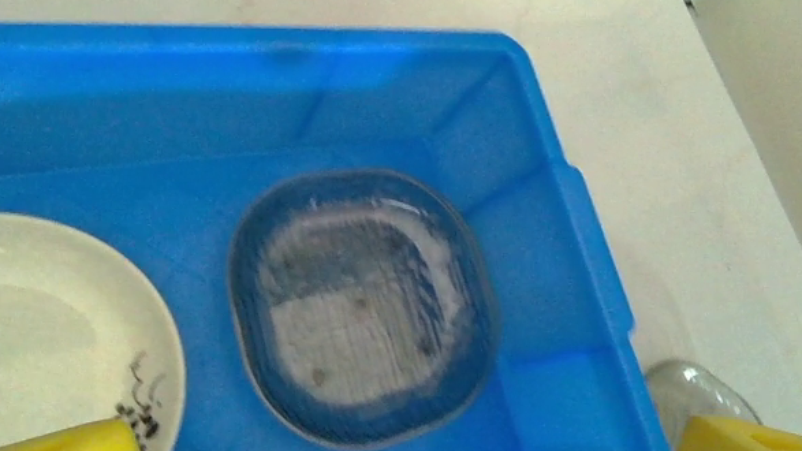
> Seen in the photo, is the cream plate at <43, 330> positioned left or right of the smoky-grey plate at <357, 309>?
Left
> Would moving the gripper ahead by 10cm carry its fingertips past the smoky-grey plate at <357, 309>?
No
